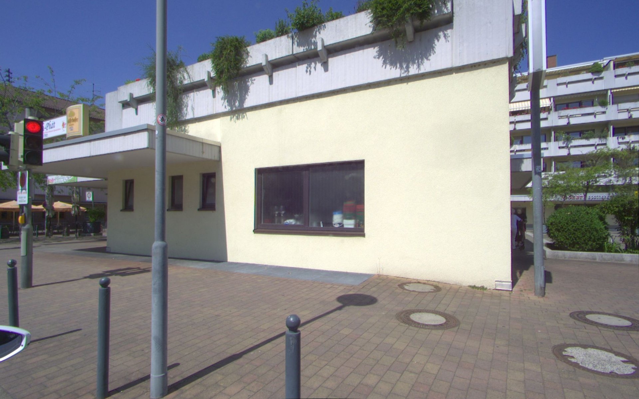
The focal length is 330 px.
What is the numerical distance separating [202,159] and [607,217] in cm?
1259

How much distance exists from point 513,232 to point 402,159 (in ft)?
7.60

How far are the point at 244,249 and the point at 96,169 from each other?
6.59 m

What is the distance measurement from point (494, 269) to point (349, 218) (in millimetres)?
2948

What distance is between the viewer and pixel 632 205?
31.6 ft

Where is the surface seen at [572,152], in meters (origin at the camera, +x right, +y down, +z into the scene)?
(22.80, -4.58, 29.47)

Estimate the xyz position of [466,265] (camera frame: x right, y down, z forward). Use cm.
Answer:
(266, 105, 592)

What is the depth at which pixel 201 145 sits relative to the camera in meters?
8.25

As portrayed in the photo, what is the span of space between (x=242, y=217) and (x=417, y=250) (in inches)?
176

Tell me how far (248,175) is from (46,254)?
24.2ft

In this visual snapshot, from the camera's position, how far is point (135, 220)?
34.5 feet

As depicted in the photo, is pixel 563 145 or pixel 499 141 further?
pixel 563 145

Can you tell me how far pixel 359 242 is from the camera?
6.91m

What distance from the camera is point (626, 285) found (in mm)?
6212

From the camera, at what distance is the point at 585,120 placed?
29.1 m

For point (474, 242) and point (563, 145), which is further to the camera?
point (563, 145)

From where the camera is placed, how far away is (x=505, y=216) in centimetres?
567

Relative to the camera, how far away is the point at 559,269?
8.22m

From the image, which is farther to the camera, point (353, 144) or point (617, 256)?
point (617, 256)

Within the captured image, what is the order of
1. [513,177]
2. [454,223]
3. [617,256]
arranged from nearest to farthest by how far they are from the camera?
[513,177] → [454,223] → [617,256]

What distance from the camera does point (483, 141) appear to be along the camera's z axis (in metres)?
5.85

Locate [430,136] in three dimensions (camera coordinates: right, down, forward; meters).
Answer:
(2.13, -1.27, 6.28)

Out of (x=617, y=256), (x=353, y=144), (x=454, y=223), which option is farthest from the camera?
(x=617, y=256)
